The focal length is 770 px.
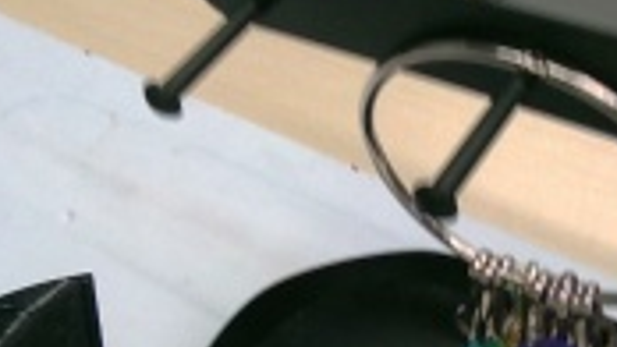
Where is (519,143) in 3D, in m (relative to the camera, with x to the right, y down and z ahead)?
(0.105, -0.015, 0.378)

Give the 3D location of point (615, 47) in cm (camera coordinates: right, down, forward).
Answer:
(5.6, -2.3, 13.8)

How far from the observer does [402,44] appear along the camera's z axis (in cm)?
17.1

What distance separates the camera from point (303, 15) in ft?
0.603

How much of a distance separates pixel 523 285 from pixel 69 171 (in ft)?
0.948

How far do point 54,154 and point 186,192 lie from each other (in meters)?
0.089

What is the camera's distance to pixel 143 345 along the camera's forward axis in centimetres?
35.1

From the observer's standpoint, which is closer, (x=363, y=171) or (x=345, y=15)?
(x=345, y=15)

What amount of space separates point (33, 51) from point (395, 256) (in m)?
0.294

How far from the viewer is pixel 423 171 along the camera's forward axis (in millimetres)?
379

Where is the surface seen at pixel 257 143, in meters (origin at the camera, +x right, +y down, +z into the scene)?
(-0.025, -0.015, 0.410)

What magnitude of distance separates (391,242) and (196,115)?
0.143 m

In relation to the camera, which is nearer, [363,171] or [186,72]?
[186,72]

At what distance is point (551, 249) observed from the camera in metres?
0.337

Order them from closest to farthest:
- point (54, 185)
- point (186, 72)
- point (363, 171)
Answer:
point (186, 72)
point (363, 171)
point (54, 185)

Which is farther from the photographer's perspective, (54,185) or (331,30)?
(54,185)

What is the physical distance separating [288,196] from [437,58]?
0.224 metres

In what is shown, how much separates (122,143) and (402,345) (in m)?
0.201

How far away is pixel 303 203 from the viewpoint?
1.241ft

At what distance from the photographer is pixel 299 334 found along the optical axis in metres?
0.330

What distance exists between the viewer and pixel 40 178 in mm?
433

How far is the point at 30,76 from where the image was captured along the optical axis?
488 mm

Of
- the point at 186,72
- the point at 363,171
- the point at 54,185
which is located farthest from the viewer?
the point at 54,185
